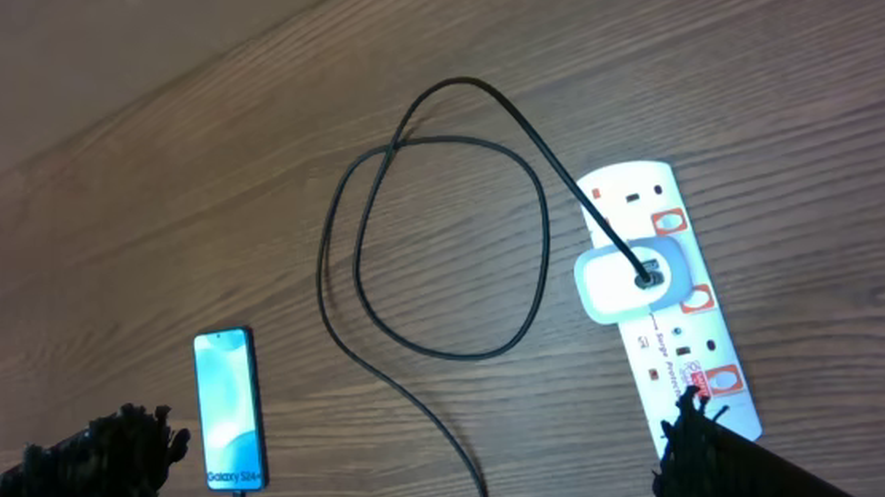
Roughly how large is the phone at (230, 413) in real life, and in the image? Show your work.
True size ~ 15.7 cm
Endpoints: (222, 331), (238, 489)
Size in the image = sqrt((238 - 222)**2 + (489 - 331)**2) = 159 px
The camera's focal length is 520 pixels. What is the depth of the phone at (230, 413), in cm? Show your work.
Depth = focal length * true size / size in the image = 520 * 15.7 / 159 = 51.3 cm
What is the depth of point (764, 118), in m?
0.358
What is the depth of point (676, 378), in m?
0.345
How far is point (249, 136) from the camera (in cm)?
54.8
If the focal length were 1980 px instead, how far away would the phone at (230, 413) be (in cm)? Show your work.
Depth = focal length * true size / size in the image = 1980 * 15.7 / 159 = 195.5 cm
